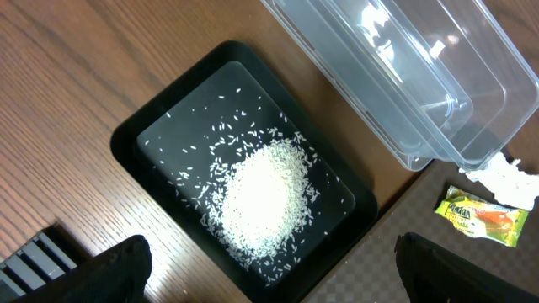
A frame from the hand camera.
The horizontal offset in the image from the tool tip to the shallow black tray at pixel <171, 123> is 12 cm to the left.
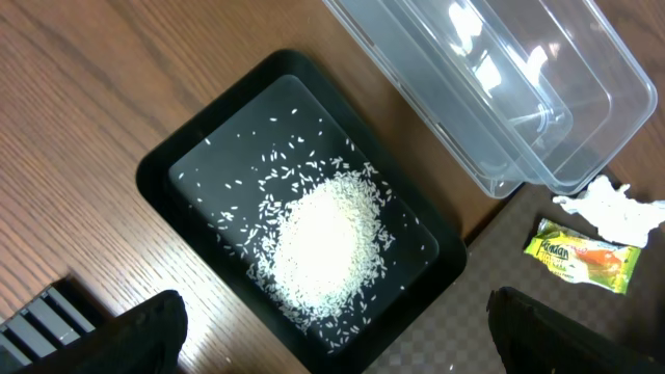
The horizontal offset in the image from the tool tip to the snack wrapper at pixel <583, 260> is 28 cm to the right.
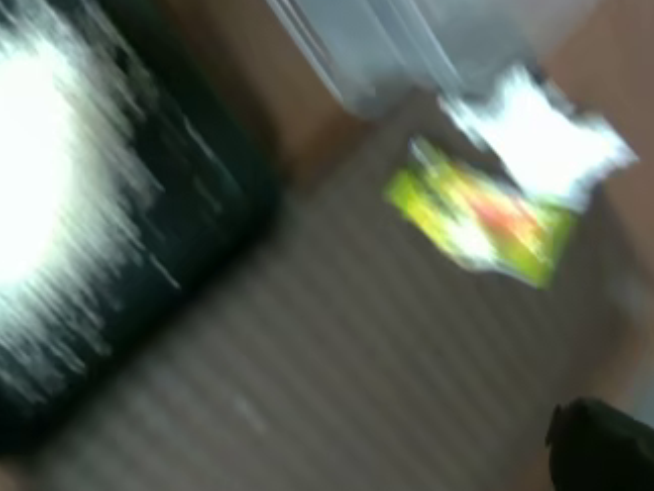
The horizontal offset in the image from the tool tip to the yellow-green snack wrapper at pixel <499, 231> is 17 cm to the right.
